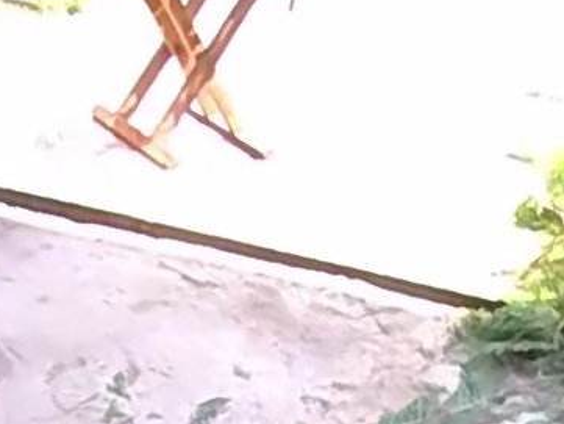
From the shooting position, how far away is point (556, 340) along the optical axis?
1337 millimetres

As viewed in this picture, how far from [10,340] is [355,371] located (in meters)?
0.440

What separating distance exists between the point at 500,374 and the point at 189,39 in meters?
0.884

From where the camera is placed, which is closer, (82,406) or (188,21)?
(82,406)

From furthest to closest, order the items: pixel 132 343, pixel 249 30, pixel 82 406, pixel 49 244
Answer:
pixel 249 30, pixel 49 244, pixel 132 343, pixel 82 406

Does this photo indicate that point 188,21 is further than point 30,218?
Yes

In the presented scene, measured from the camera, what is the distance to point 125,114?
76.14 inches

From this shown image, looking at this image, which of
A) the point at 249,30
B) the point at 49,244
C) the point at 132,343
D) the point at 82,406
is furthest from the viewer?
the point at 249,30

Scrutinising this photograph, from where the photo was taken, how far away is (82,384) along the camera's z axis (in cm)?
122.0

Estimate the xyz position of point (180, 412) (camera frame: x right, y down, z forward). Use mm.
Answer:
(-121, 237, 1199)

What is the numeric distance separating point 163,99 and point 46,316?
665mm

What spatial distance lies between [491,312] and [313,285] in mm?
248

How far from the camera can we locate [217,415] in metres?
1.202

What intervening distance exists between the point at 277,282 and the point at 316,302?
0.214 feet

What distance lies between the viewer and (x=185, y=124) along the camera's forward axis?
1.845m

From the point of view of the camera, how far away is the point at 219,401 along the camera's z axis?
122.6 cm

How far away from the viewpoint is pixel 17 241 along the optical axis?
1511mm

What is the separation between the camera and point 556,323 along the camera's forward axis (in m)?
1.357

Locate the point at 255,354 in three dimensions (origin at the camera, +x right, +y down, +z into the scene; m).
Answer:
(-0.034, 0.184, 1.310)

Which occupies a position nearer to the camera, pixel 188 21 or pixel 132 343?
pixel 132 343

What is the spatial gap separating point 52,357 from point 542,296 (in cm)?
66.9

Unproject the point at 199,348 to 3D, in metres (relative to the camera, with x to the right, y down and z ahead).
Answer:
(-0.108, 0.178, 1.323)

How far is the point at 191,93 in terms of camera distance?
6.038 feet
